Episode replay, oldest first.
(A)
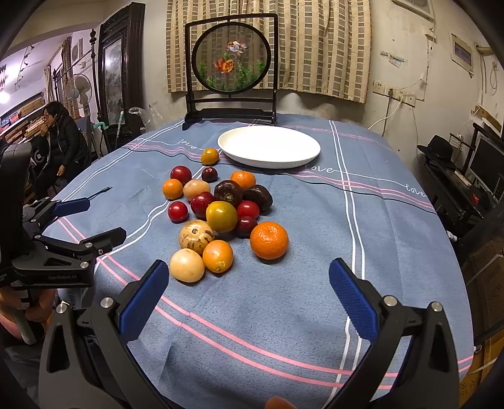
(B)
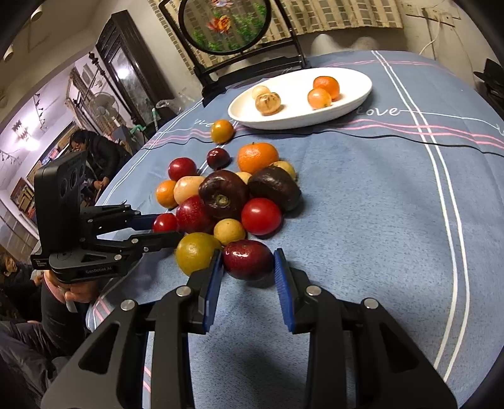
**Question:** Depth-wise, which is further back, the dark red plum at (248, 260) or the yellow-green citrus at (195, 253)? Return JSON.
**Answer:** {"answer": "yellow-green citrus"}

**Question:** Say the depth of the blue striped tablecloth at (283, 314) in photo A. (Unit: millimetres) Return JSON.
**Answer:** {"answer_mm": 167}

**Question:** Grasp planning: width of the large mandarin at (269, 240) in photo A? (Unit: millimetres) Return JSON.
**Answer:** {"answer_mm": 45}

